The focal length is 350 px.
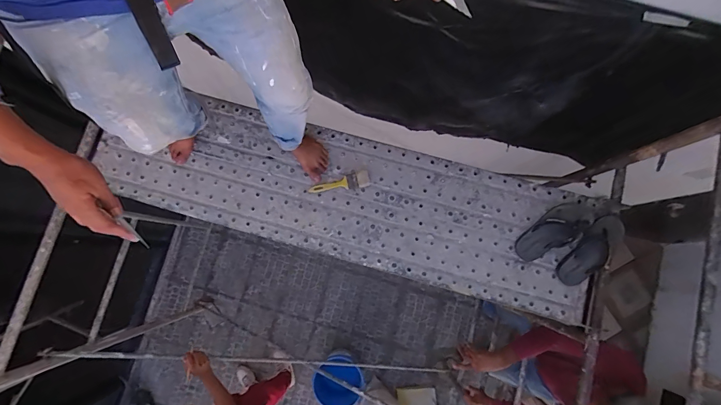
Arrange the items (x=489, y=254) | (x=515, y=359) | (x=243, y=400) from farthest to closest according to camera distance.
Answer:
(x=243, y=400) → (x=515, y=359) → (x=489, y=254)

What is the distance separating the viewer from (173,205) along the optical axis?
1174 millimetres

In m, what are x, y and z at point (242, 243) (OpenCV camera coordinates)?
(-0.944, 0.330, 2.810)

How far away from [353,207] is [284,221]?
23.5 centimetres

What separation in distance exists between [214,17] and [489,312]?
8.225 ft

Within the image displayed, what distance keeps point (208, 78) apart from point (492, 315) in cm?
233.8

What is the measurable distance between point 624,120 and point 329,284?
2.146 meters

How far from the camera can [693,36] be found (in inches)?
31.53

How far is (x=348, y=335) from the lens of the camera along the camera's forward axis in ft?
8.754

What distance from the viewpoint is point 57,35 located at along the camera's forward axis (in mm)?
477

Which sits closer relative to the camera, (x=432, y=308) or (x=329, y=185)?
(x=329, y=185)

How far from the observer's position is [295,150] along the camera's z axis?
114.3 cm

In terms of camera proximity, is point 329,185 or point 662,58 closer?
point 662,58

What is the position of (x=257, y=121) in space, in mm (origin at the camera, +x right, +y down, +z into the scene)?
(-356, -279, 1207)

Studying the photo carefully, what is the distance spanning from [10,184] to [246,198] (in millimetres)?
1220

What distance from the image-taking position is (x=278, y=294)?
2.765m

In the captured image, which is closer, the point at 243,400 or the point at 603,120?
the point at 603,120

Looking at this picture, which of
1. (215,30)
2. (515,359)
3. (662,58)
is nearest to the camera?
(215,30)

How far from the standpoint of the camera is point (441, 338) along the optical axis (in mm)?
2652

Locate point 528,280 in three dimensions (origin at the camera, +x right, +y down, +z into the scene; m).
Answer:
(0.536, 0.250, 1.118)

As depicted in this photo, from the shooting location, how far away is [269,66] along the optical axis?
25.33 inches

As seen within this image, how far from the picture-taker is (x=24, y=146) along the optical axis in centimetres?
42.8

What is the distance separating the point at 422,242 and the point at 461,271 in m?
0.153
